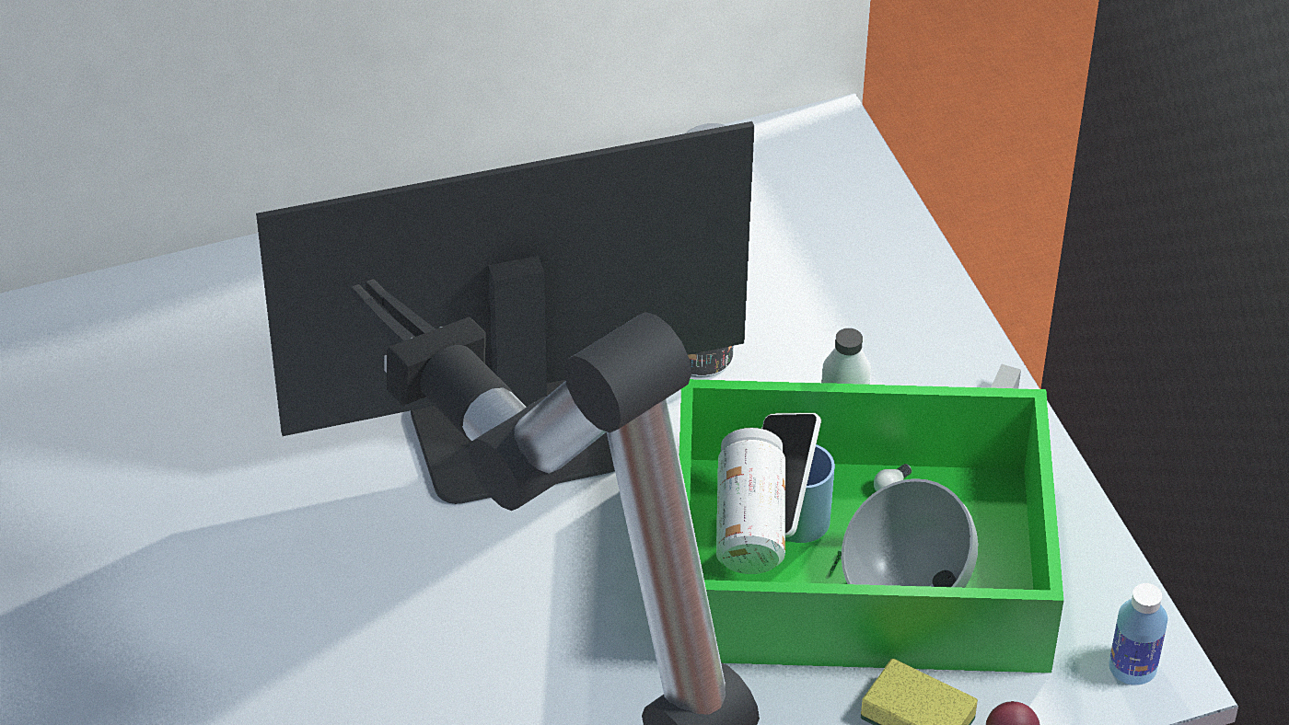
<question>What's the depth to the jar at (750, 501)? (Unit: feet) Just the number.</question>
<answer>10.3</answer>
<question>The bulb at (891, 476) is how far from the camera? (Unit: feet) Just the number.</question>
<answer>10.9</answer>
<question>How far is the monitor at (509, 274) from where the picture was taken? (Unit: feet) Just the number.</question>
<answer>10.4</answer>
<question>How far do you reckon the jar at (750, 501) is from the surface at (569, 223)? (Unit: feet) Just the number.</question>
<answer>1.2</answer>
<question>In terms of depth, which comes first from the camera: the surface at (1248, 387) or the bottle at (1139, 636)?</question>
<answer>bottle at (1139, 636)</answer>
